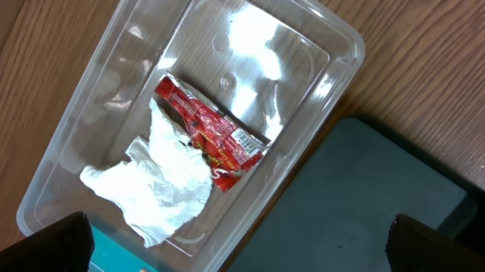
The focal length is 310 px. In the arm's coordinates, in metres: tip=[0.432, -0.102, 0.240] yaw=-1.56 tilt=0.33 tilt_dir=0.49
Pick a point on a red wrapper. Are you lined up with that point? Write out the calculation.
Red wrapper: at (233, 149)
Where the gripper would land: (274, 117)
Offset right in the image ≈ -0.040 m
Offset up in the image ≈ -0.033 m
Image right, in the arm's axes = (cos(yaw), sin(yaw)) = (cos(-1.56), sin(-1.56)) = (0.011, -1.000)
Image up, in the arm's axes = (-sin(yaw), cos(yaw)) = (1.000, 0.011)
Move = offset right × image right + offset up × image up = -0.040 × (0.011, -1.000) + (-0.033) × (1.000, 0.011) = (-0.033, 0.040) m
Goal = tip + move = (0.432, -0.102) + (-0.033, 0.040) = (0.399, -0.062) m
Distance to move = √((-0.033)² + 0.040²) = 0.052 m
Lined up (within 0.02 m)? 0.052 ≥ 0.02, so no
